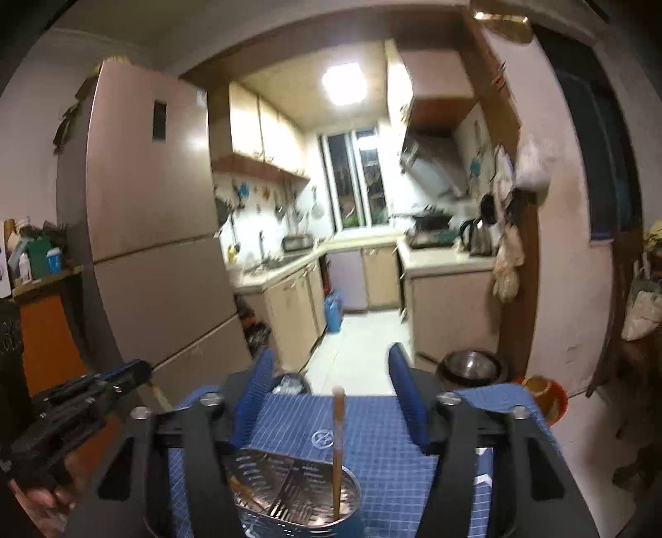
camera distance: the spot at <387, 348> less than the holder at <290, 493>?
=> No.
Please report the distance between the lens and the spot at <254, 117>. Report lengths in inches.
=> 66.4in.
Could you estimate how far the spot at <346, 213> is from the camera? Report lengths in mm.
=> 3219mm.
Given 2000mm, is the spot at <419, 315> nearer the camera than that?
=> Yes.
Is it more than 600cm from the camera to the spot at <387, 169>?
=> No.
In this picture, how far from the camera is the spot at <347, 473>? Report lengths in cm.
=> 18.0cm.
